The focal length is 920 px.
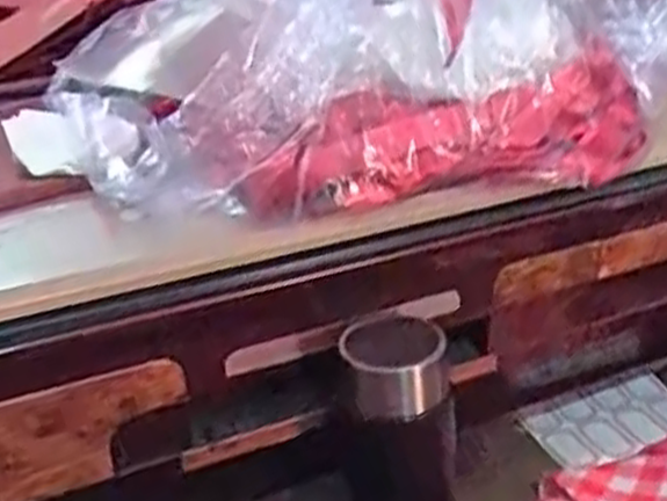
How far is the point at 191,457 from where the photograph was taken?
0.518 meters

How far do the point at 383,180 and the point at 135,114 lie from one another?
15.4 centimetres

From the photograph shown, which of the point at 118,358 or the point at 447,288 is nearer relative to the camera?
the point at 118,358

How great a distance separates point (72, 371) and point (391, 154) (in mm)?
198

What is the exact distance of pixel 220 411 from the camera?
1.673ft

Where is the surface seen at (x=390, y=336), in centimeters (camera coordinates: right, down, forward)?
(3.3, 5.0, 53.0)

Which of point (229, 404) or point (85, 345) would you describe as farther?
point (229, 404)

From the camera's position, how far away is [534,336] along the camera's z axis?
585 mm

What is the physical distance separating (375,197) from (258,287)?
0.079m

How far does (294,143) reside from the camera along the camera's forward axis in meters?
0.468

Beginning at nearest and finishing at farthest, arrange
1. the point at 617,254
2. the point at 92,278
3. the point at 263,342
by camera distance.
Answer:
the point at 92,278 < the point at 263,342 < the point at 617,254

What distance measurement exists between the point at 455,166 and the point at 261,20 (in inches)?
5.24

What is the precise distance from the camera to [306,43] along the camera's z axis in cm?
46.5

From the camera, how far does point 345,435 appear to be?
0.550m

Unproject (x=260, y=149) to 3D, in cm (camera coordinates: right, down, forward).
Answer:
(-3.8, -5.3, 47.7)

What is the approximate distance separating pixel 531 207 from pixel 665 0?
0.471ft

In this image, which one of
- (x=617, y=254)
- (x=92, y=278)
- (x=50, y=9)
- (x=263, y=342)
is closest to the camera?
(x=92, y=278)

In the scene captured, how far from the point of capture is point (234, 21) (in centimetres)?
47.3

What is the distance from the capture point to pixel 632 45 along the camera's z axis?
1.642 ft

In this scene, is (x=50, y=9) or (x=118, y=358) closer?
(x=118, y=358)

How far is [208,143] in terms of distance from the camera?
0.481 metres

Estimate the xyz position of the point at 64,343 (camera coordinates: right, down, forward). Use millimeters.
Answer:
(-130, 45, 453)

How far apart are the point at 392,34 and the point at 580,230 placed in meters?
0.172
